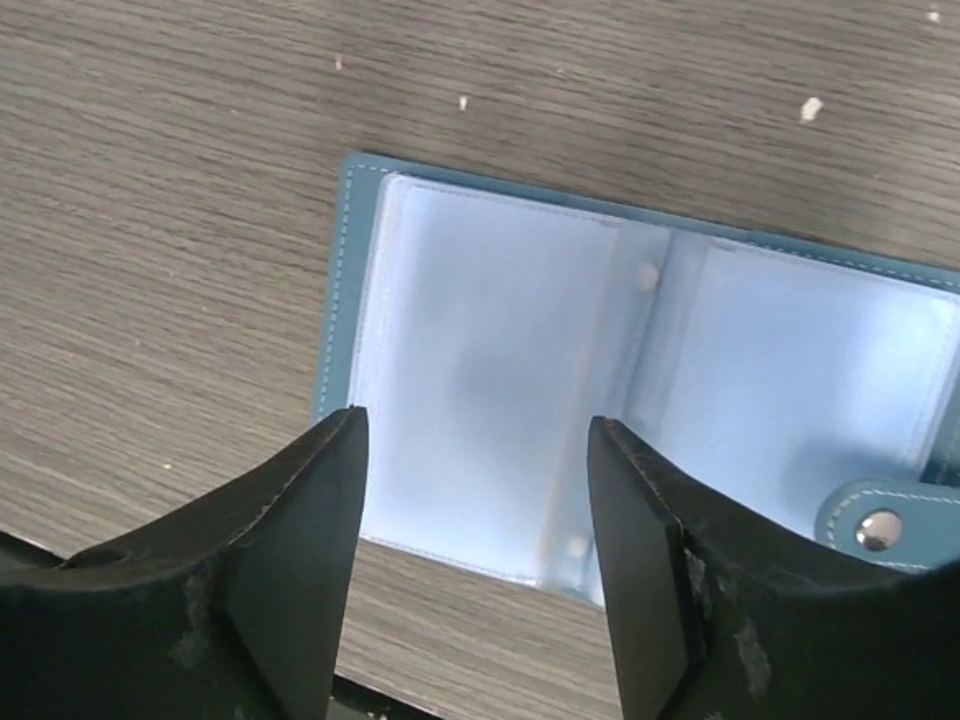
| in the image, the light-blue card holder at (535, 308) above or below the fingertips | Above. |
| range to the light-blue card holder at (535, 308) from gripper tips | 4.2 cm. |
